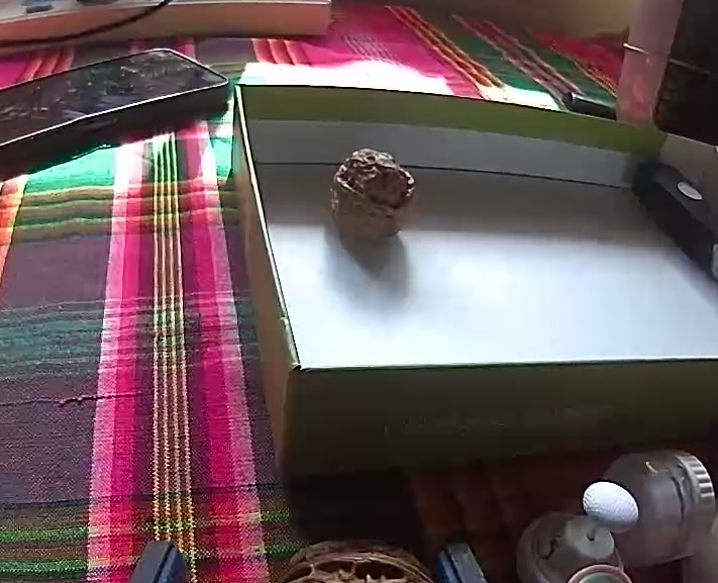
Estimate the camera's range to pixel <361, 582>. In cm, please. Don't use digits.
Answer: ten centimetres
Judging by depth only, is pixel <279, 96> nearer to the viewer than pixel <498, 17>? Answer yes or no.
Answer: yes
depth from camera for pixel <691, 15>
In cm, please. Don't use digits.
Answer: twenty-nine centimetres
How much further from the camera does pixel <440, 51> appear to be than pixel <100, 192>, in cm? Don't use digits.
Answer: twenty centimetres
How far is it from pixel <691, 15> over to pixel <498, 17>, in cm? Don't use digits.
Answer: thirty-one centimetres
